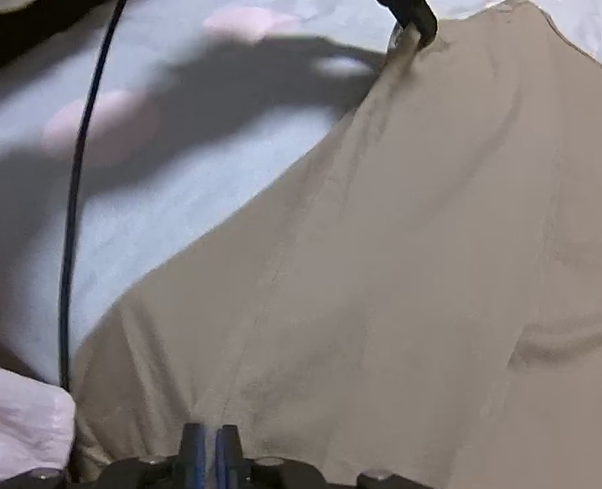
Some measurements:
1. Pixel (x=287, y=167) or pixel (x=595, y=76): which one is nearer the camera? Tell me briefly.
That's pixel (x=287, y=167).
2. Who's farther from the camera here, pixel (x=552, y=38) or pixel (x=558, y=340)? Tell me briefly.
It's pixel (x=552, y=38).
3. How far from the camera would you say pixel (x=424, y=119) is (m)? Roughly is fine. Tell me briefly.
Looks like 0.28m.
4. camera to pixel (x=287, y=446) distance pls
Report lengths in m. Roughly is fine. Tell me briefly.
Roughly 0.16m.
